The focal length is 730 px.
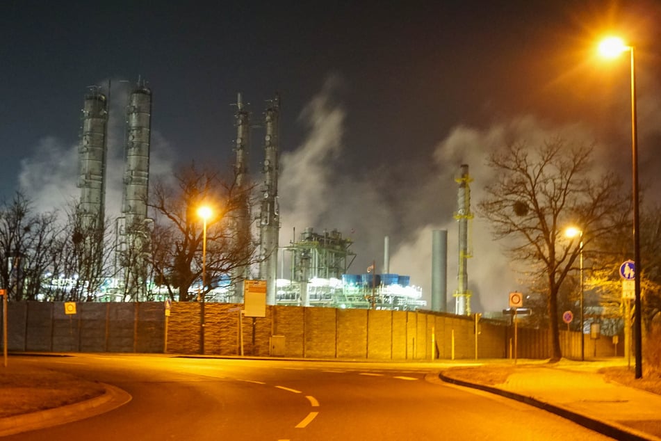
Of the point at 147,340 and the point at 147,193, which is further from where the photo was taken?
the point at 147,193

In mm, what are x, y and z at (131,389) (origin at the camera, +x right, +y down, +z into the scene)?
(-5026, 4246, 18375)

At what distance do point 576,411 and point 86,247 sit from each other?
5933 centimetres

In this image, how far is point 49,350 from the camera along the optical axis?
41375mm

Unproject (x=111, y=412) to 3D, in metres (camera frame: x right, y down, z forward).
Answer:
(-4.15, 3.64, 13.82)

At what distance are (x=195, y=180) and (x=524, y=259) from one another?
26209 millimetres

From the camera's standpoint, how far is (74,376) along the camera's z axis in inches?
773

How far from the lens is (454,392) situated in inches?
718

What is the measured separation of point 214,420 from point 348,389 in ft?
21.9

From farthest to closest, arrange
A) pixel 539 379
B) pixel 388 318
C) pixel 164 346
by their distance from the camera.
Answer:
pixel 388 318 → pixel 164 346 → pixel 539 379

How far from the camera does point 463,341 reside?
5650 cm

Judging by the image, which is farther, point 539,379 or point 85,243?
point 85,243

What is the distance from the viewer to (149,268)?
227ft

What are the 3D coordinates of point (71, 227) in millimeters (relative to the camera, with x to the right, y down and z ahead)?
(-23264, 594, 65625)

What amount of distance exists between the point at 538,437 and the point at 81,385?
1087 centimetres

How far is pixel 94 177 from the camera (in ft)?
229

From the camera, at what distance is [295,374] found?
24312mm

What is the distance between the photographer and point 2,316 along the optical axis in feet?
147

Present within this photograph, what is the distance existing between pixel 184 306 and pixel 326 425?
28464 mm

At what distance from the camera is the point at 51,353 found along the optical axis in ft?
127

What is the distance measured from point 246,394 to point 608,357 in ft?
193

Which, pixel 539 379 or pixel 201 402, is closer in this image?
pixel 201 402

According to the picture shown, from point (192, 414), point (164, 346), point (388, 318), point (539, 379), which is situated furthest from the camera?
point (388, 318)
